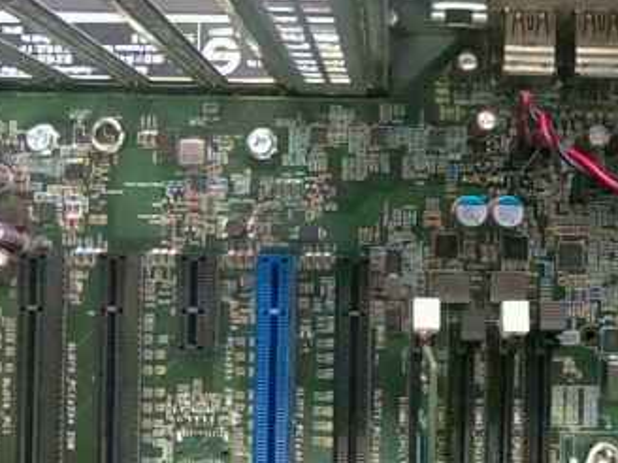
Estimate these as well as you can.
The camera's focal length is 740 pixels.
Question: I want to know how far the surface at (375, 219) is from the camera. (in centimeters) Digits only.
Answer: 20.0

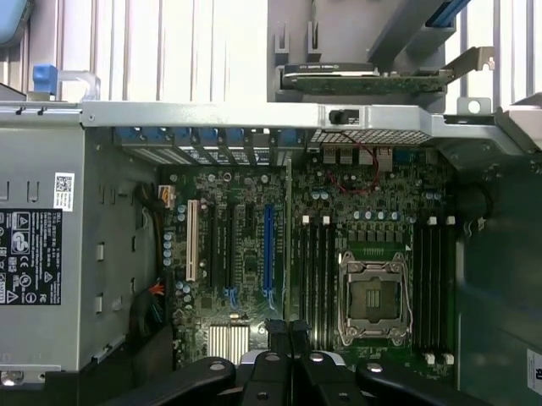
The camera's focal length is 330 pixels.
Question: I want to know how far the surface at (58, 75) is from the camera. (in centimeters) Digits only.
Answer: 25.2

